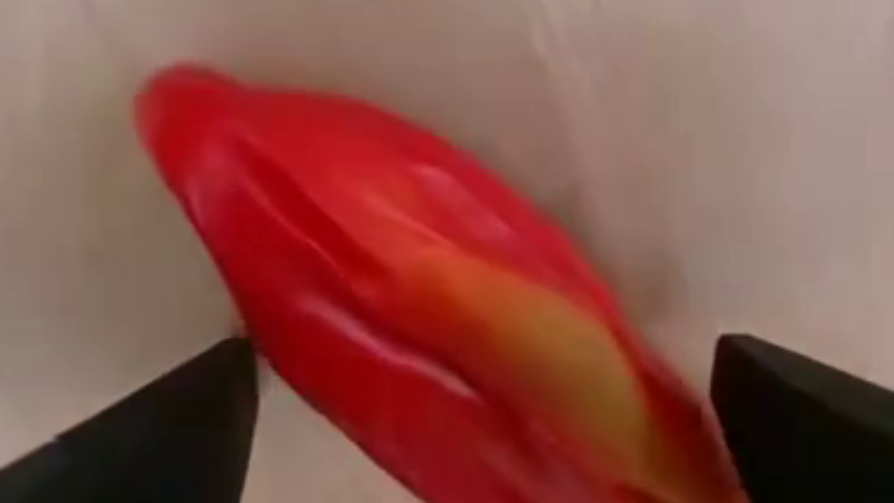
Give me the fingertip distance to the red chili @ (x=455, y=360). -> I'd put it at 18 mm.
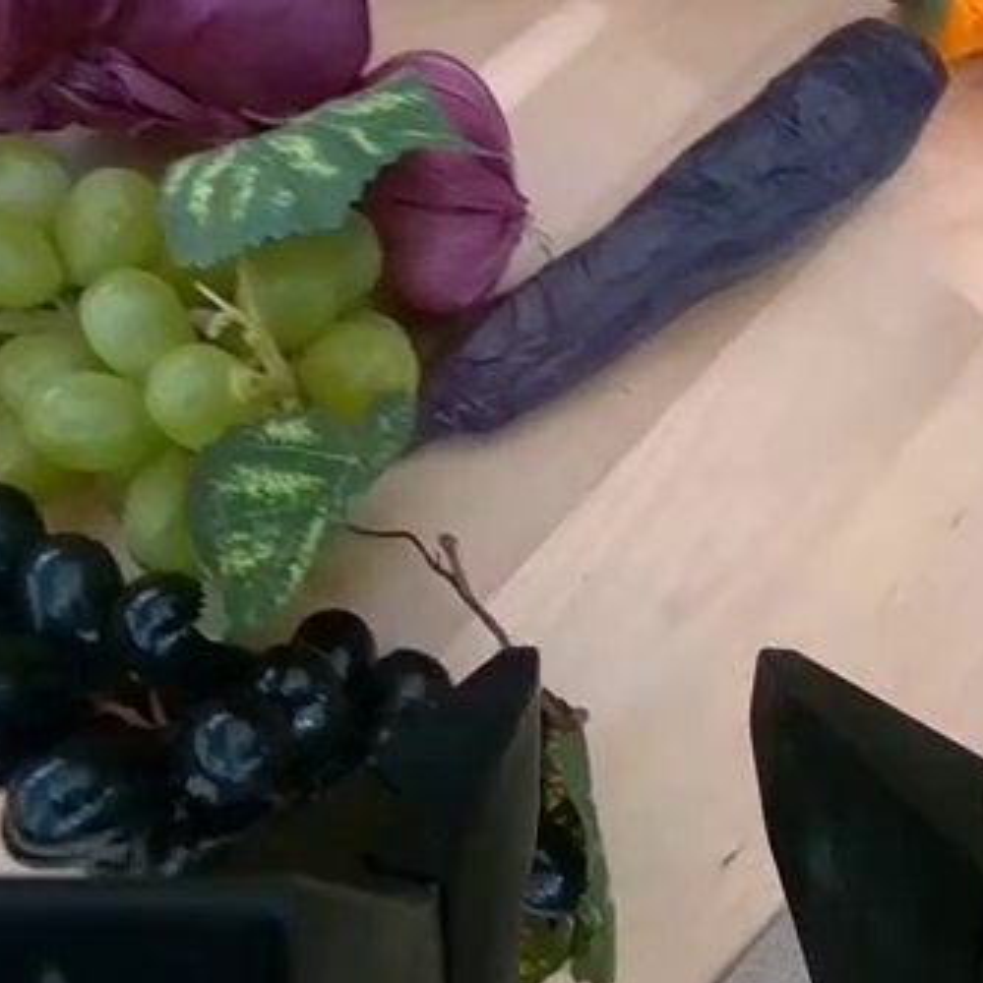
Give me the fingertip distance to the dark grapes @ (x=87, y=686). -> I'd put it at 115 mm.
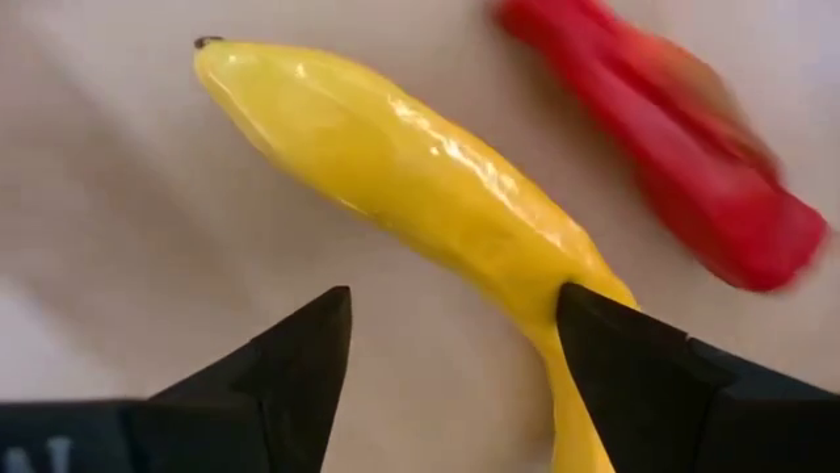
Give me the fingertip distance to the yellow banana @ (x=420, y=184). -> I'd put it at 33 mm.
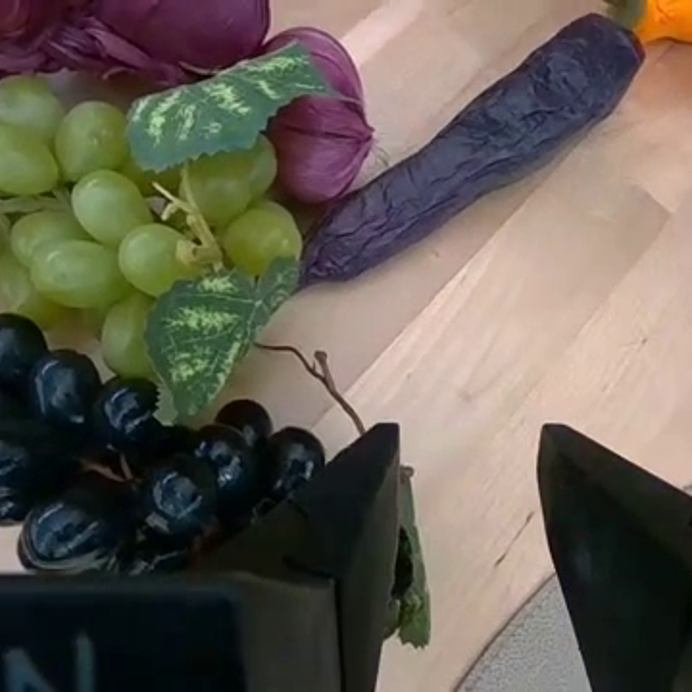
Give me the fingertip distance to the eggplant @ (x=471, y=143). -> I'd put it at 155 mm.
